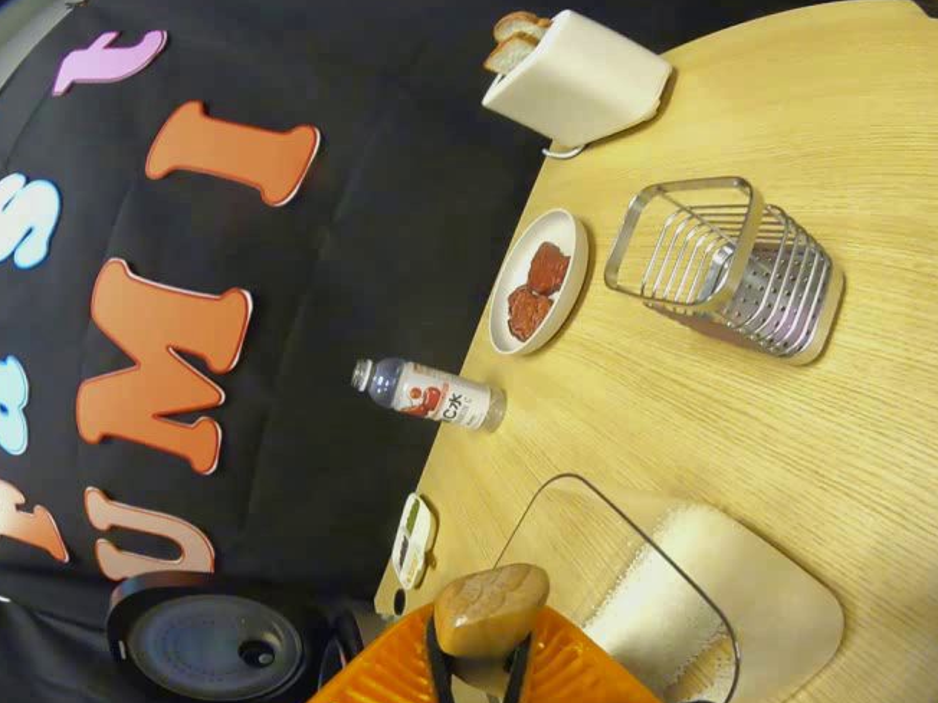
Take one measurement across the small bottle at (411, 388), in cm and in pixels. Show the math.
Real size ≈ 18.7 cm
Opposite edges: (354, 372), (502, 415)
Size in the image = √((502 − 354)² + (415 − 372)²) = 154 px
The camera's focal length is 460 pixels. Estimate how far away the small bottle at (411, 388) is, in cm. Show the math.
Depth = focal length × real size / size in the image = 460 × 18.7 / 154 = 55.9 cm
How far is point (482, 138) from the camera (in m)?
0.66
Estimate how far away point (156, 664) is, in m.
0.30
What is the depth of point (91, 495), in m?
0.67
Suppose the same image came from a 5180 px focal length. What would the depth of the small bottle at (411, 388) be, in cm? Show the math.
Depth = focal length × real size / size in the image = 5180 × 18.7 / 154 = 629.0 cm
